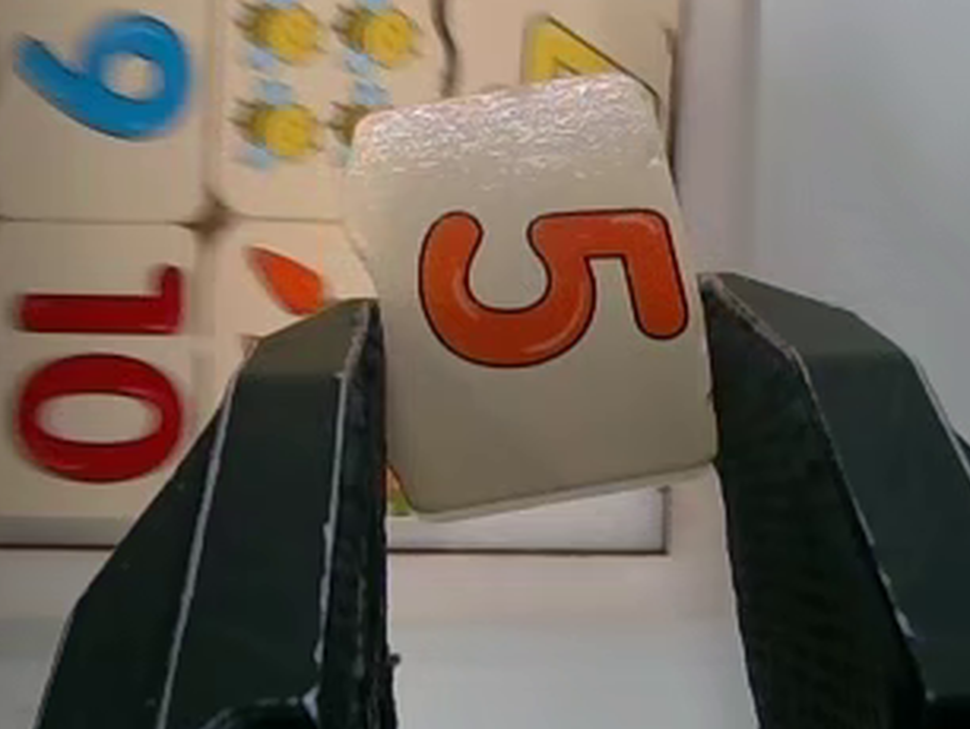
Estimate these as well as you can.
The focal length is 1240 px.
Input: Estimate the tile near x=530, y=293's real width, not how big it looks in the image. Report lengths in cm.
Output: Approximately 2.5 centimetres.
